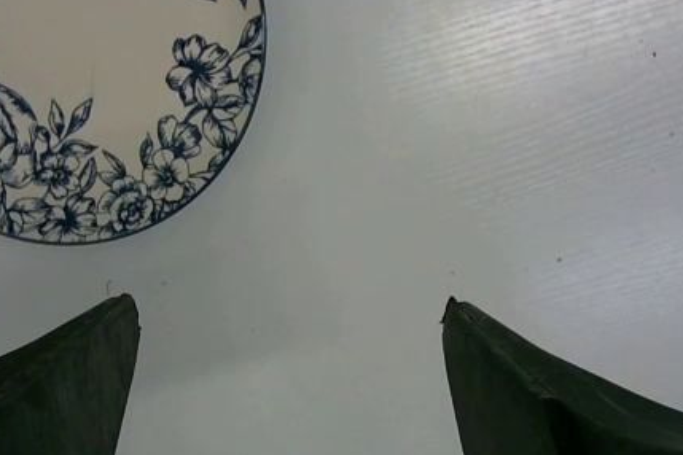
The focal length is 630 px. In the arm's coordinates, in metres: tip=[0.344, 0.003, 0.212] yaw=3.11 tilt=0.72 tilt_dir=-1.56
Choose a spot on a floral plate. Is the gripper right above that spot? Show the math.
Floral plate: at (48, 13)
Where the gripper would land: (319, 213)
Gap right in the image ≈ -0.139 m
Gap up in the image ≈ 0.108 m
Image right, in the arm's axes = (cos(yaw), sin(yaw)) = (cos(3.11), sin(3.11)) = (-1.000, 0.032)
Image up, in the arm's axes = (-sin(yaw), cos(yaw)) = (-0.032, -1.000)
Move = gap right × image right + gap up × image up = -0.139 × (-1.000, 0.032) + 0.108 × (-0.032, -1.000) = (0.136, -0.112) m
New position = tip + move = (0.344, 0.003) + (0.136, -0.112) = (0.480, -0.109) m
Distance to move = √(0.136² + (-0.112)²) = 0.176 m
Lined up (within 0.02 m)? 0.176 ≥ 0.02, so no
